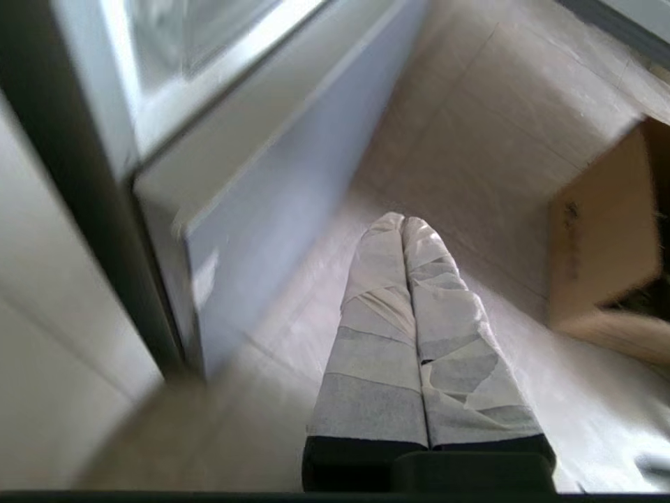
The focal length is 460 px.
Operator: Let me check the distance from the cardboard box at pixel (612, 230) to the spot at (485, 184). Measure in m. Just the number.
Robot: 0.44
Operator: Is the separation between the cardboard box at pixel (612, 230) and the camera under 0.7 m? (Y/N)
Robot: N.
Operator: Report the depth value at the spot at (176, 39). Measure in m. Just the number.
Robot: 0.35
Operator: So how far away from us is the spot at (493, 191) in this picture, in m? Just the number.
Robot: 1.50
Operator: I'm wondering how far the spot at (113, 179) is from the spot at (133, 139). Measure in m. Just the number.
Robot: 0.04
